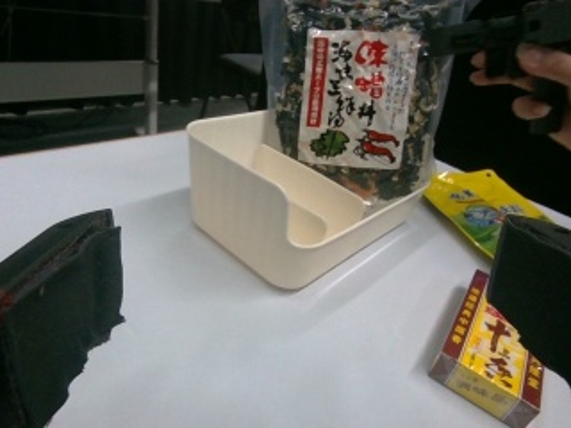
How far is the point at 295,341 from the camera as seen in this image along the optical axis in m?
0.26

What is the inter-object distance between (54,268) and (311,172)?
0.962ft

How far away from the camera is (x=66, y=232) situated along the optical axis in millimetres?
71

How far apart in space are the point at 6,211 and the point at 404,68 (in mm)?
366

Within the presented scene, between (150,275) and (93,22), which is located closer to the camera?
(150,275)

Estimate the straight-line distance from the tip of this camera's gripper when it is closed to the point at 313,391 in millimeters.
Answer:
156

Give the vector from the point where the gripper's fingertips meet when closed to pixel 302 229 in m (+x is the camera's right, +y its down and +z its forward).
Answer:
(0.008, 0.004, 0.182)

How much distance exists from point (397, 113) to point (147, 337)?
0.28m

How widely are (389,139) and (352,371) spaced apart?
8.43 inches

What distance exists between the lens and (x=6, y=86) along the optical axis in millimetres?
1421

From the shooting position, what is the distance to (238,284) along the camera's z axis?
0.30 m

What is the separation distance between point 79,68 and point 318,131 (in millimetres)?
1574

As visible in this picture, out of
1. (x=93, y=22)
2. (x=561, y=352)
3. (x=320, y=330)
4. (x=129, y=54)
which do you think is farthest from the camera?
(x=129, y=54)

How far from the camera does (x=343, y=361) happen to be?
0.26 m

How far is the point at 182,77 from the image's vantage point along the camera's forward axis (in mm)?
2379

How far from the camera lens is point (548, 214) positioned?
0.52m

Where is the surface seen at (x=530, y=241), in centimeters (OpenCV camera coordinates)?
(4.6, 0.5, 7.5)

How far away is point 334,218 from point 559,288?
10.62 inches

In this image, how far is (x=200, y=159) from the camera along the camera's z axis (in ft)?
0.98

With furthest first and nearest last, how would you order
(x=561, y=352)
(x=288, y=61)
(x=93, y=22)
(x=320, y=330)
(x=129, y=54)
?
(x=129, y=54)
(x=93, y=22)
(x=288, y=61)
(x=320, y=330)
(x=561, y=352)

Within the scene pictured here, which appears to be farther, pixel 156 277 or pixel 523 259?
pixel 156 277

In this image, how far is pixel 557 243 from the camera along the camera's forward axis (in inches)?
2.80

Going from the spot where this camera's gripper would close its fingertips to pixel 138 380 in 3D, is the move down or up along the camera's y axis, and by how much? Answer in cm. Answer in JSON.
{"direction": "down", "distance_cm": 8.8}

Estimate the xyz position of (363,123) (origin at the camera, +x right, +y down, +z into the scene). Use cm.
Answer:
(7.1, -8.3, 36.2)

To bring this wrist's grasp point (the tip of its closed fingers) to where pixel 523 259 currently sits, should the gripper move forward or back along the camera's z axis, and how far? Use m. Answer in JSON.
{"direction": "back", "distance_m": 0.038}

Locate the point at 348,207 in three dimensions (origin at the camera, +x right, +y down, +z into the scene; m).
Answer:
(0.053, -0.005, 0.327)

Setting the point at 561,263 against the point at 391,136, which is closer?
the point at 561,263
